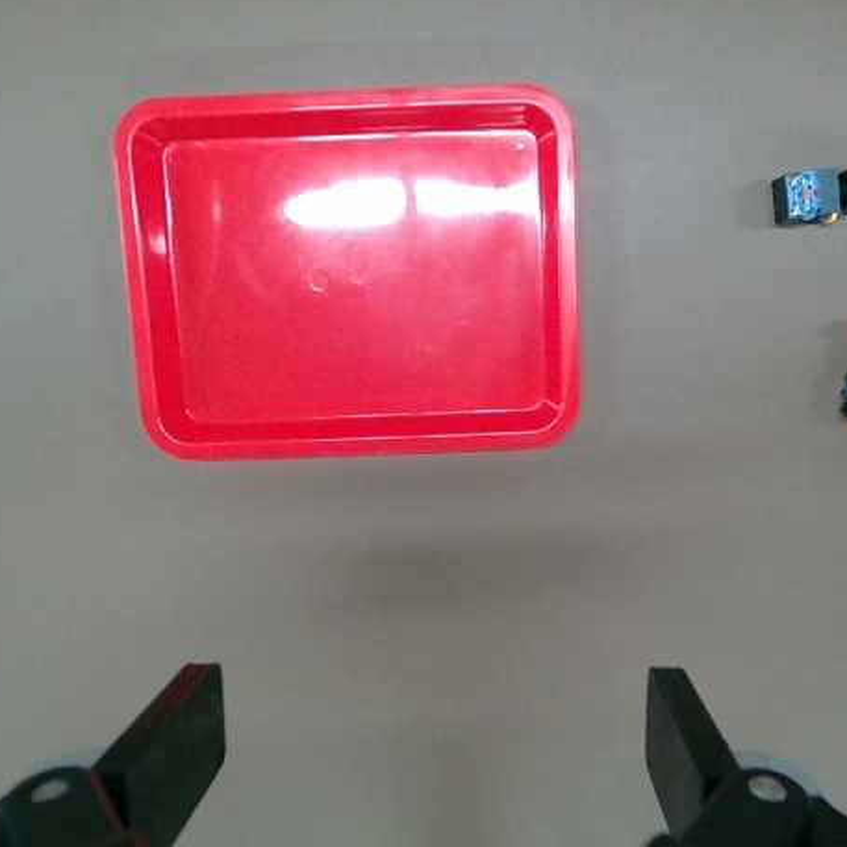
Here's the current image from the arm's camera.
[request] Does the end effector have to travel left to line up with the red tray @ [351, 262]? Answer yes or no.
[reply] yes
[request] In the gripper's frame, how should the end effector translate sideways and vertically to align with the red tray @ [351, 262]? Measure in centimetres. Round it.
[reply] It's 9 cm to the left and 14 cm up in the gripper's frame.
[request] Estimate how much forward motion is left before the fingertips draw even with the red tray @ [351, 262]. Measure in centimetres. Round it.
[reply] 40 cm more.
